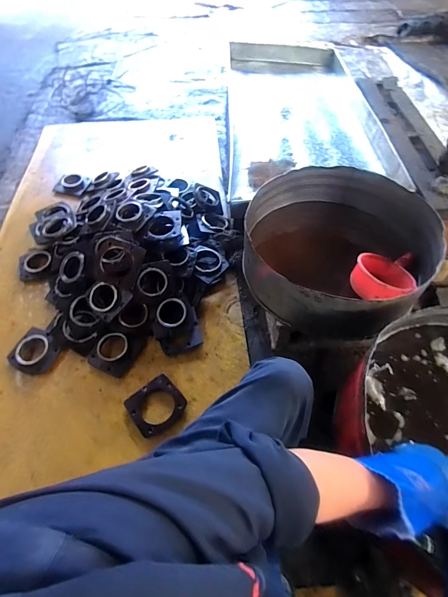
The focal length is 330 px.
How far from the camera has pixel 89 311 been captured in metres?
1.18

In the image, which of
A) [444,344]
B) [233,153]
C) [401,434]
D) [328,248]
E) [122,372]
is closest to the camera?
[401,434]

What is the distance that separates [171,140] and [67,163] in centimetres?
56.7

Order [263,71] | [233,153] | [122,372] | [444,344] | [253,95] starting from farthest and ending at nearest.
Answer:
[263,71]
[253,95]
[233,153]
[122,372]
[444,344]

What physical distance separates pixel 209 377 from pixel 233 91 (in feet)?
5.10

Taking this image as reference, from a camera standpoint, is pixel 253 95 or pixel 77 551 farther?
pixel 253 95

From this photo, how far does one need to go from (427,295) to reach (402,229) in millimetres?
273

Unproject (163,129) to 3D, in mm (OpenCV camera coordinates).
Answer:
(-346, -977, 1818)

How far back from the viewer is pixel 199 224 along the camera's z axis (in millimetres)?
1351

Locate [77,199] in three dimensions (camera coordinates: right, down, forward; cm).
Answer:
(-71.5, -48.5, 157.0)

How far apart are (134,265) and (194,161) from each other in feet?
2.69

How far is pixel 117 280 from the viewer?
1138 mm

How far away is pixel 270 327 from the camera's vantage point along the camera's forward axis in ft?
3.76

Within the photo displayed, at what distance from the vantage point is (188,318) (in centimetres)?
114.3

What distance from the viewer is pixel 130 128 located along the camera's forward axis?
6.034 ft

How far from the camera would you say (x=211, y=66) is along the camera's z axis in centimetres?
215.9

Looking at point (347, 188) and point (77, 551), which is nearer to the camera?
point (77, 551)

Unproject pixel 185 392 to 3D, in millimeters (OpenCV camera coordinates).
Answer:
(-118, 289, 1043)

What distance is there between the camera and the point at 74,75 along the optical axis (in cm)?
208.8

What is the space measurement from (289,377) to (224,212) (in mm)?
1039

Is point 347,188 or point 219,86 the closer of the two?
point 347,188

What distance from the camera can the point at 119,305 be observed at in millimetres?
1139

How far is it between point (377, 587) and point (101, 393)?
0.84m
